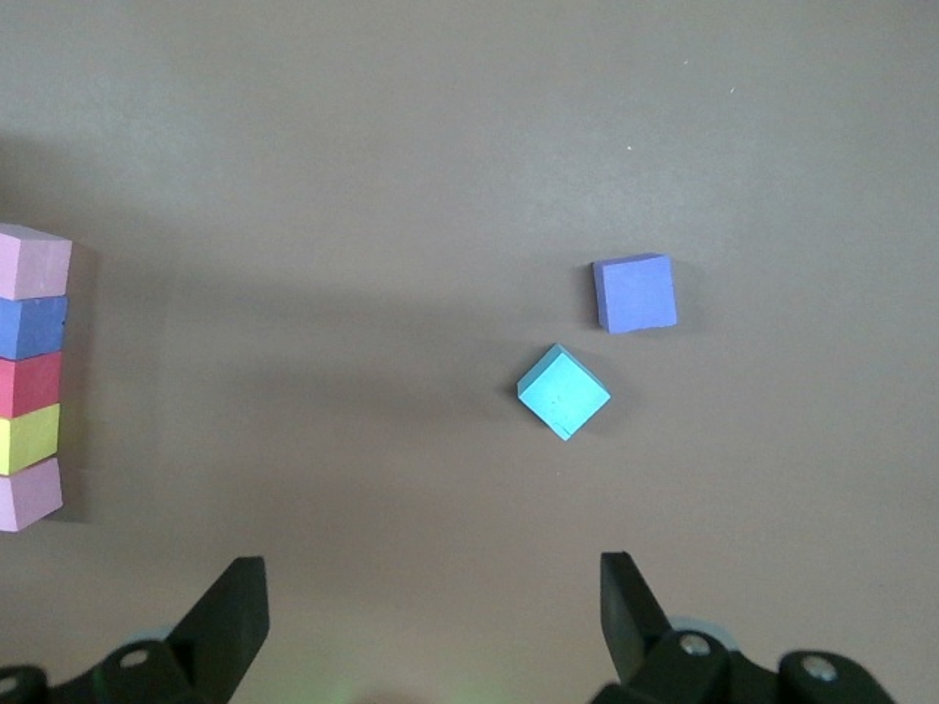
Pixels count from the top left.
L/R offset to the light blue block near 559,389 from the tips? (Unit: centimetres) Answer in JSON. Use signs: + is right.
=> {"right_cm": 9.3}
how much further forward from the gripper tips to the light blue block near 559,389
(Unit: centimetres) Answer in JSON.
=> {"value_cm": 35.2}
